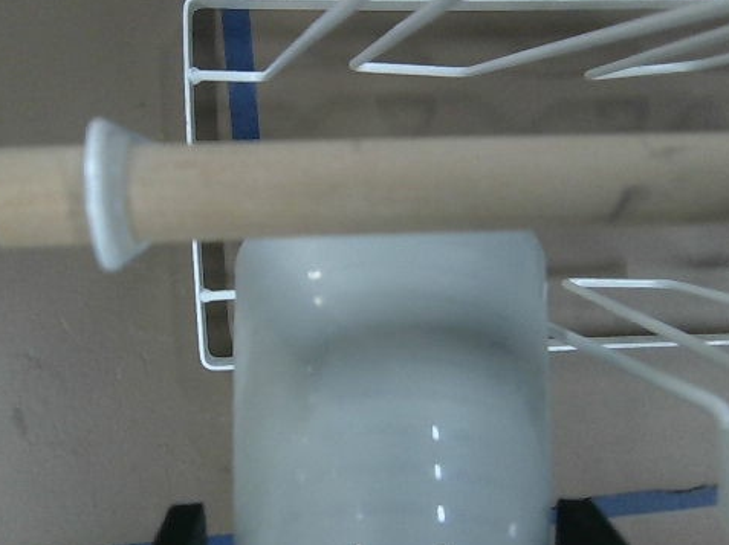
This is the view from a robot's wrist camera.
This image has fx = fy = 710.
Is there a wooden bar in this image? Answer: Yep.
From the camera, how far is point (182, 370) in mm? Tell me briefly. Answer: Maybe 266 mm.
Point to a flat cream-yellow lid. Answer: There isn't a flat cream-yellow lid in this view.
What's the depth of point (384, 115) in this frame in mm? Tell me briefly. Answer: About 264 mm.
